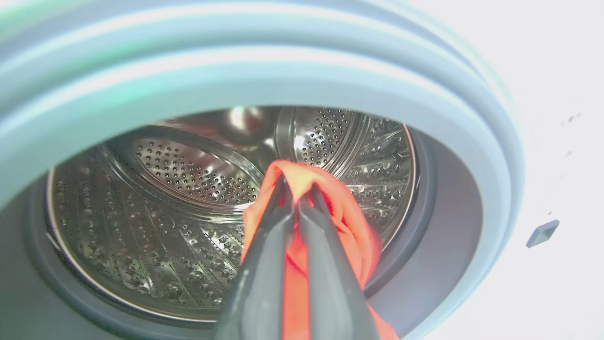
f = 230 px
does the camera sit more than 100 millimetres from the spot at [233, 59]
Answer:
no
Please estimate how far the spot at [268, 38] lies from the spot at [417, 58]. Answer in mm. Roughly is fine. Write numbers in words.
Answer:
forty-nine millimetres
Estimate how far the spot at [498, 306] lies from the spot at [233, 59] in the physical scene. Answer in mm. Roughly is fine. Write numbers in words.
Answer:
three hundred six millimetres
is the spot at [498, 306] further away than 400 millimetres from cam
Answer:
no
